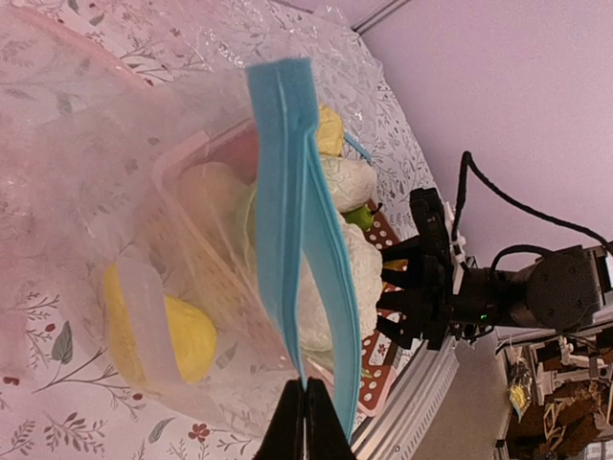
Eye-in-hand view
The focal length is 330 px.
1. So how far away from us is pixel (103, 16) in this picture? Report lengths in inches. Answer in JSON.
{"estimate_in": 11.1}
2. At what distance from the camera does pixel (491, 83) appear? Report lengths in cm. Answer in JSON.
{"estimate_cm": 67.4}
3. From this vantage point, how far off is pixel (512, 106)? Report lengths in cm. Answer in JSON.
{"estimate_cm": 65.6}
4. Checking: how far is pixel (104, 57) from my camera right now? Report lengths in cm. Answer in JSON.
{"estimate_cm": 27.3}
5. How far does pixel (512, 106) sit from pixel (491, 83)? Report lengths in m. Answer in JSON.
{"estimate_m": 0.078}
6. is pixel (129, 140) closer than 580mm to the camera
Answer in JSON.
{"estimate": true}
